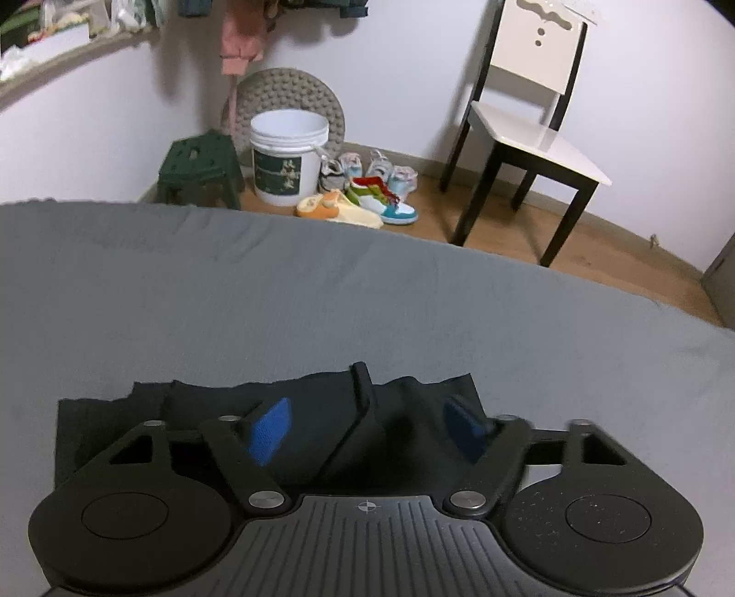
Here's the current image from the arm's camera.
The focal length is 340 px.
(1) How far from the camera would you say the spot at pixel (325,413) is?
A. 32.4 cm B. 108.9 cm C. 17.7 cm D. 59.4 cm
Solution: C
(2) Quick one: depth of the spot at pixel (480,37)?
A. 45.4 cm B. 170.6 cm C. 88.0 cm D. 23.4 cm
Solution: C
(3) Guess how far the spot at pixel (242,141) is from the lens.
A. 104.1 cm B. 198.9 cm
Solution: A
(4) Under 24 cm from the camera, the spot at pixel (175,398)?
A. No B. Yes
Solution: B
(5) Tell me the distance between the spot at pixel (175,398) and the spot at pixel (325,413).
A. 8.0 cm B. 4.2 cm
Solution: A
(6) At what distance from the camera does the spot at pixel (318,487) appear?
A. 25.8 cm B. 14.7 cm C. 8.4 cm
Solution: B
